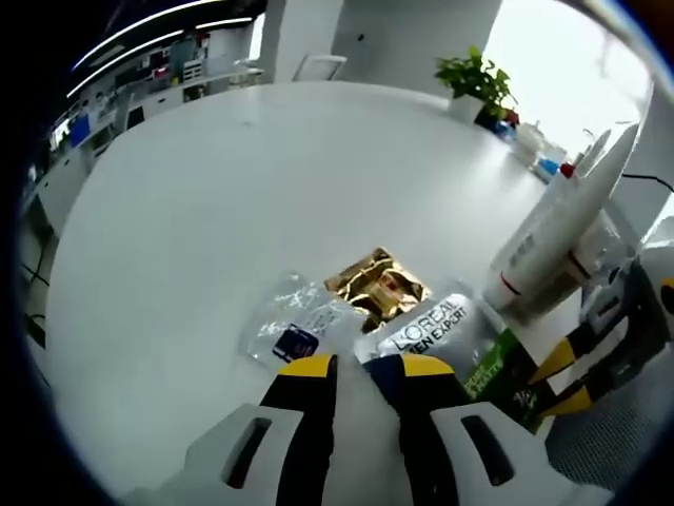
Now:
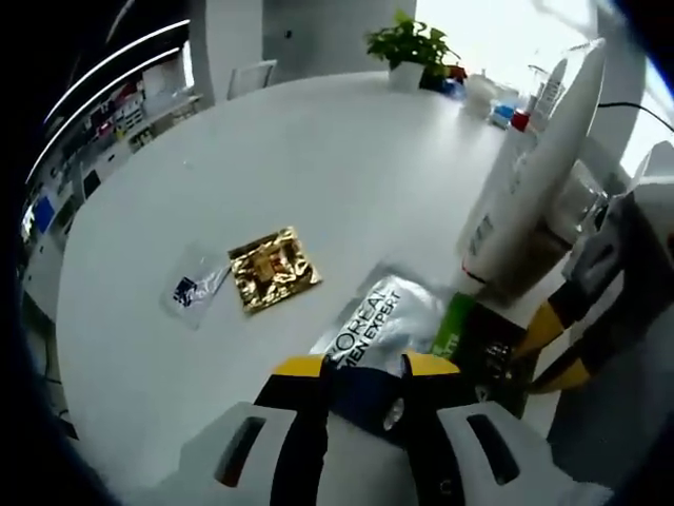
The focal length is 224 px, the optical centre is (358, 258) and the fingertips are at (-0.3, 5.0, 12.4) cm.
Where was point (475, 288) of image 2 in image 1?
[508, 299]
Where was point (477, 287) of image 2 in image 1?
[510, 298]
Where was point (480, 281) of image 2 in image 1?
[514, 292]
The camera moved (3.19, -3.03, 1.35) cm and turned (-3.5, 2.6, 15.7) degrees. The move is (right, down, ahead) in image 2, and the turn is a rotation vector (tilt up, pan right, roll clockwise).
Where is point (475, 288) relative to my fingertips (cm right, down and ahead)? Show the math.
Match in image 1: (508, 299)
Lens distortion: too large to triangulate
Depth: about 14.1 cm
Right of the camera: about 8.2 cm
Down from the camera: about 2.1 cm
Offset = (right, down, depth) - fingertips = (8.2, 2.1, 14.1) - (-0.3, 5.0, 12.4) = (8.5, -2.9, 1.7) cm
Would closing now pinch that exact spot? no
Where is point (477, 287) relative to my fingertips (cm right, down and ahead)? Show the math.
Match in image 1: (510, 298)
Lens distortion: too large to triangulate
Depth: about 13.9 cm
Right of the camera: about 8.3 cm
Down from the camera: about 2.0 cm
Offset = (right, down, depth) - fingertips = (8.3, 2.0, 13.9) - (-0.3, 5.0, 12.4) = (8.6, -3.0, 1.5) cm
Would closing now pinch that exact spot? no
